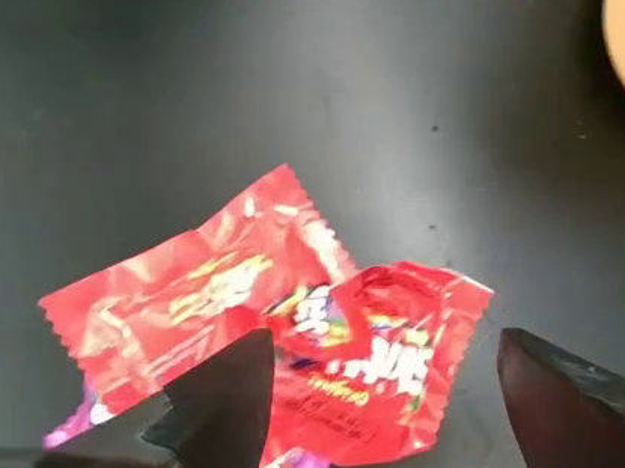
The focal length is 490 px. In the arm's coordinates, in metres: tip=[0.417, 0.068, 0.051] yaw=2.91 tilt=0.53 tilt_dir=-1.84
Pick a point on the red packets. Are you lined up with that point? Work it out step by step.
Red packets: at (303, 348)
Going straight down, the gripper lands at: (373, 351)
Error right in the image: about -0.020 m
Error up in the image: about 0.001 m
Image right, in the arm's axes = (cos(yaw), sin(yaw)) = (cos(2.91), sin(2.91)) = (-0.973, 0.230)
Image up, in the arm's axes = (-sin(yaw), cos(yaw)) = (-0.230, -0.973)
Move = error right * image right + error up * image up = -0.020 * (-0.973, 0.230) + 0.001 * (-0.230, -0.973) = (0.019, -0.006) m
Target = tip + move = (0.417, 0.068) + (0.019, -0.006) = (0.436, 0.062) m
Length of the move = sqrt(0.019^2 + (-0.006)^2) = 0.01992 m
Lined up (within 0.02 m)? 0.01992 < 0.02, so yes
